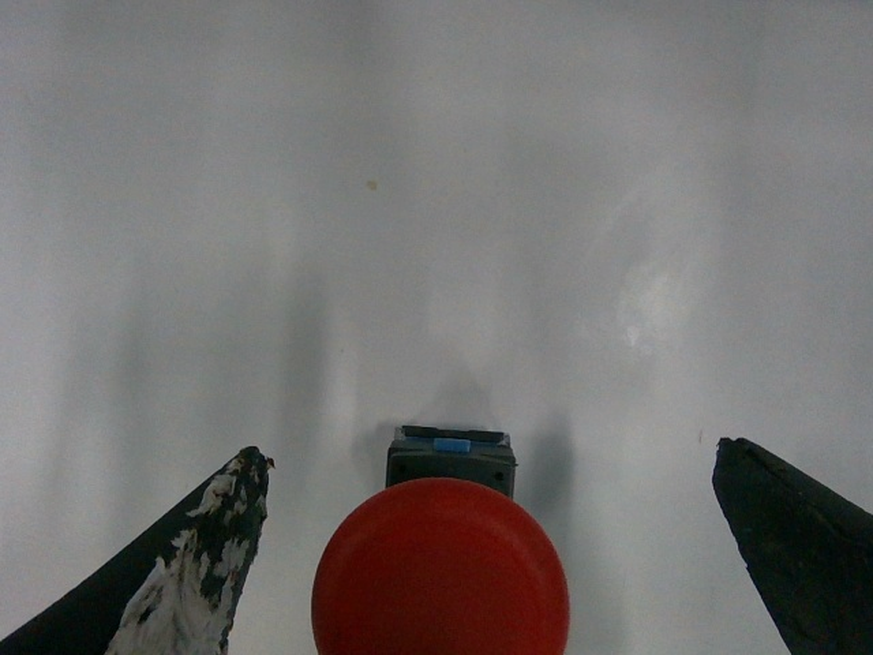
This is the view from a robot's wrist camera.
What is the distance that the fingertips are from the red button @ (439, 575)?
2.4 cm
